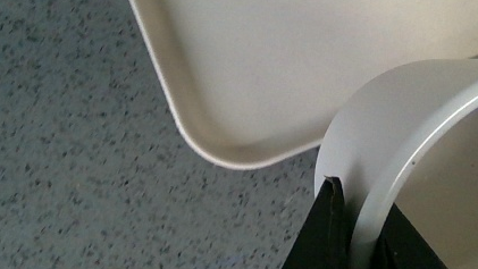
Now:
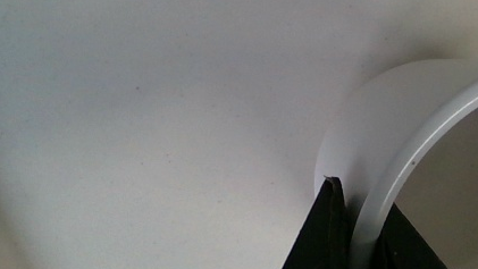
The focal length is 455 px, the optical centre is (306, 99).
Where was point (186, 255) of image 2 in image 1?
[291, 37]
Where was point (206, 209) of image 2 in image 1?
[308, 3]
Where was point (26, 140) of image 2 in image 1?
out of view
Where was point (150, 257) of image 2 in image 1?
[264, 36]
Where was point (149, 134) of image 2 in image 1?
out of view
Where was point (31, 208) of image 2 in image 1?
out of view
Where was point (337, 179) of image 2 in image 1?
on the gripper
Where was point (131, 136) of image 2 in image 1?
out of view
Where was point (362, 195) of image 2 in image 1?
on the gripper
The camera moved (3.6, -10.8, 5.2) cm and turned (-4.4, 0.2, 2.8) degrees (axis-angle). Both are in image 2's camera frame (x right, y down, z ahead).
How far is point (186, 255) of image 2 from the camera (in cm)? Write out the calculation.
Same point in image 1: (291, 37)
Lens distortion: small
Corrected for the turn = (291, 37) rotated by (4.4, -0.2, -2.8) degrees = (285, 2)
Disparity in y = 2 - 255 = -253 px
Pixels from centre = 2 - 99 = -97 px
Depth = (focal length · move down - pixels from centre · move ahead) / disparity = (455 · (-10.8) - (-97) · 5.2) / (-253) = (-4914 - (-504.4)) / (-253) = -4409.6 / (-253) = 17.4 cm
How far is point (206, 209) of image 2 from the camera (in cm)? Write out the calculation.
Same point in image 1: (308, 3)
Lens distortion: small
Corrected for the turn = (308, 3) rotated by (4.4, -0.2, -2.8) degrees = (301, -34)
Disparity in y = -34 - 209 = -243 px
Pixels from centre = -34 - 99 = -133 px
Depth = (focal length · move down - pixels from centre · move ahead) / disparity = (455 · (-10.8) - (-133) · 5.2) / (-243) = (-4914 - (-691.6)) / (-243) = -4222.4 / (-243) = 17.4 cm
